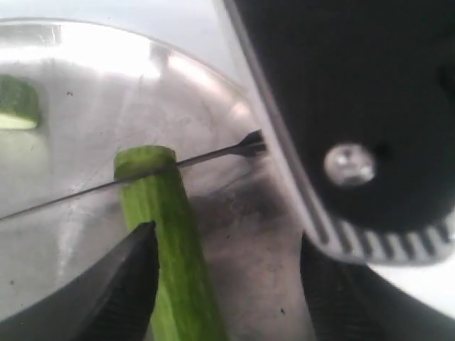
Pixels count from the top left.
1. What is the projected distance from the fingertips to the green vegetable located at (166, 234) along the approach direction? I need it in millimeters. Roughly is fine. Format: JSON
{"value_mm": 9}
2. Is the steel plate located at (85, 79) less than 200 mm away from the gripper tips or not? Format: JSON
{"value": true}
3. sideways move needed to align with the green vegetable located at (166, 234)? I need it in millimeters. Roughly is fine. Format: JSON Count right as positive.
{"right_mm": -23}
